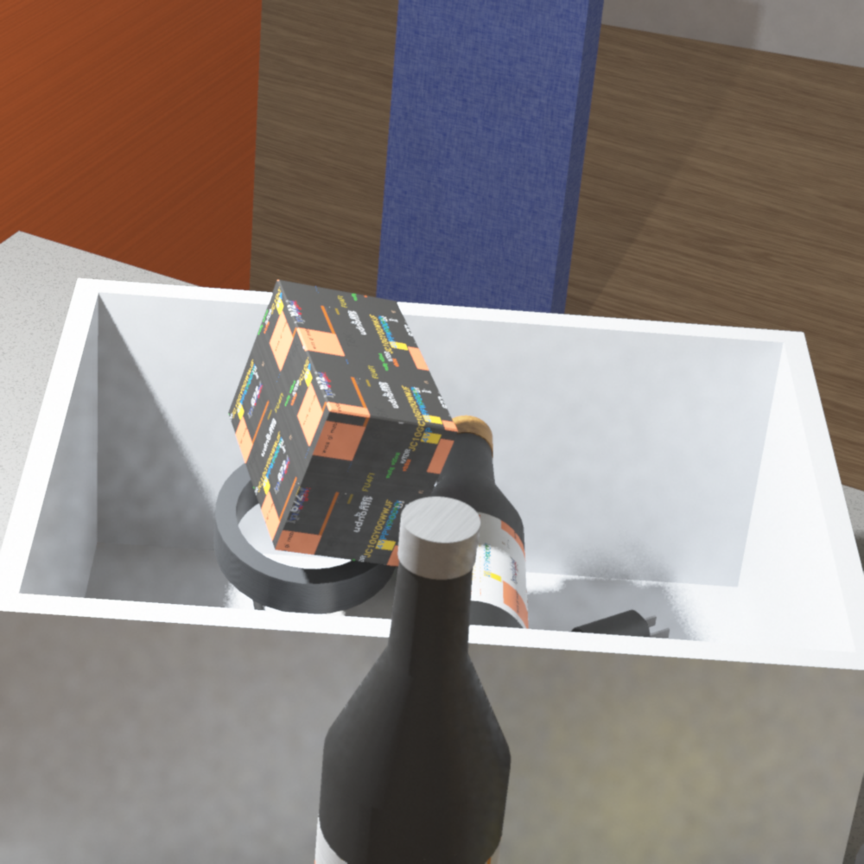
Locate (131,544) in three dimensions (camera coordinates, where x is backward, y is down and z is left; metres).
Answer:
(-1.361, 0.065, 0.174)

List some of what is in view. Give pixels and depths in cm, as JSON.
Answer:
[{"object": "bottle", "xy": [419, 719], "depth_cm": 90.7}]

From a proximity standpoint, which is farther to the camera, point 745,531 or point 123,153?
point 123,153

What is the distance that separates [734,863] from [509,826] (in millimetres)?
109

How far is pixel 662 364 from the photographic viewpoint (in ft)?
4.238

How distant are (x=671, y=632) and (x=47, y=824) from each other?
40.0 cm

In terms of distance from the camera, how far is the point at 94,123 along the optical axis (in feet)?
7.215

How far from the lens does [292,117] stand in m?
4.063

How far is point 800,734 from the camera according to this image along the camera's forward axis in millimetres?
1062

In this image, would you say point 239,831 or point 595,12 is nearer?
point 239,831

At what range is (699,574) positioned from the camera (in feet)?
4.490

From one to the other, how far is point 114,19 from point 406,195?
1.195 m

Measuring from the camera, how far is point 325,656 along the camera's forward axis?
3.412ft

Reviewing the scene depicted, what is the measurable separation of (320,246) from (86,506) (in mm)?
2404

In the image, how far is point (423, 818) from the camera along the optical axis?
2.997 feet

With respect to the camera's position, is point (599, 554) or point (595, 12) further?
point (595, 12)

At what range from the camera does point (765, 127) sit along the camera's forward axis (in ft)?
13.726

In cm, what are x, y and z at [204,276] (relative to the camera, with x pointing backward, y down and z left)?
(-251.6, -16.8, 24.5)
